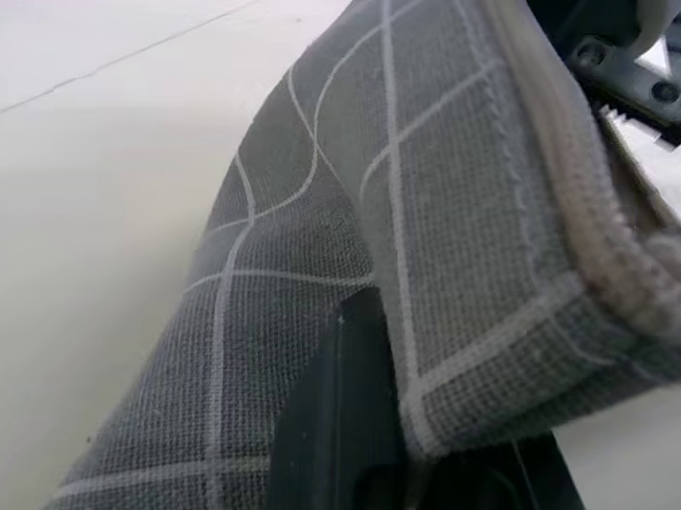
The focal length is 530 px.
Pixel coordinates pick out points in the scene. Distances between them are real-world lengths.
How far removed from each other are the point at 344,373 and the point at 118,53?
36.0 centimetres

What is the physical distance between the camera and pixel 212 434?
0.07m

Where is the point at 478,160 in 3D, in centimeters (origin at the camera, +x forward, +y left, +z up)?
(6.6, -1.7, 1.2)

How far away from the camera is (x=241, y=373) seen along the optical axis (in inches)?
3.31

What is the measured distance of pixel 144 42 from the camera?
0.38m

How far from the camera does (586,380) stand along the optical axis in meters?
0.06

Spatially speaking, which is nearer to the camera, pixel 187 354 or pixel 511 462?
pixel 511 462

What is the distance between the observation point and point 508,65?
0.234 feet

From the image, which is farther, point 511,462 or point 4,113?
point 4,113

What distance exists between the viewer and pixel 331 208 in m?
0.12

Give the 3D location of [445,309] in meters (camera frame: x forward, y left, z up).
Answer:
(0.062, -0.012, -0.006)

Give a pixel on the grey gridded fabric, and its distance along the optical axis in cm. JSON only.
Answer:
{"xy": [437, 218], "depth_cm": 6.7}

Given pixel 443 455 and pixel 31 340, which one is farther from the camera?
pixel 31 340

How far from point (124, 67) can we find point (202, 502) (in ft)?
1.09

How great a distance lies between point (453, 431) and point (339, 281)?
0.172ft

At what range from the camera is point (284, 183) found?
0.442 feet

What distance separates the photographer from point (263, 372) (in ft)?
0.28
